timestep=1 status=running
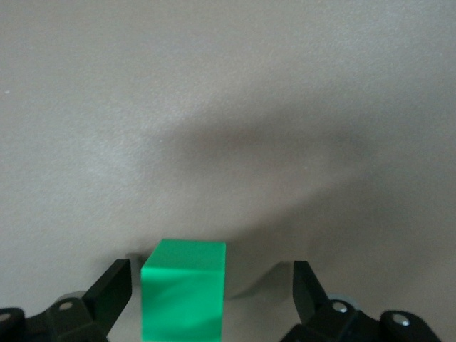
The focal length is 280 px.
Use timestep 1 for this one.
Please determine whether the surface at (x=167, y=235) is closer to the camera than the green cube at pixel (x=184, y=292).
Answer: No.
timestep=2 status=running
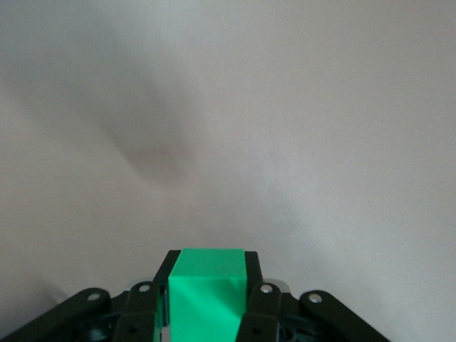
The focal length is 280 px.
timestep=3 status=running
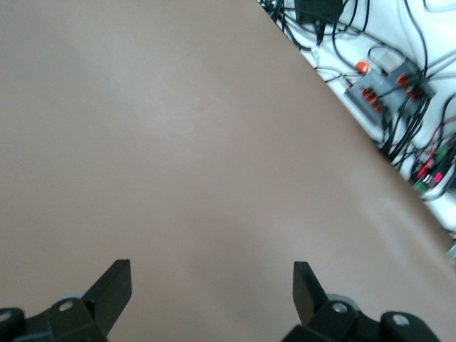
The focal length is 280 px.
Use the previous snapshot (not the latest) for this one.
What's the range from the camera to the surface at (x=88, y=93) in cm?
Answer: 20.7cm.
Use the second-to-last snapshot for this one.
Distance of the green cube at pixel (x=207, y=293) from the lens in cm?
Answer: 12.7cm.
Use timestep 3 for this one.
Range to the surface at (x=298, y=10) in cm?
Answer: 55.0cm.
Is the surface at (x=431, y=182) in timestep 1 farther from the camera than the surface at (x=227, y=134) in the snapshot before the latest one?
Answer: No.
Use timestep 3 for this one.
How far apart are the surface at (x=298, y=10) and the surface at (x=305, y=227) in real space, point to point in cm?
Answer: 43.2cm.
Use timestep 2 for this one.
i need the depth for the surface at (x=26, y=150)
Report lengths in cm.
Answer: 21.6cm.
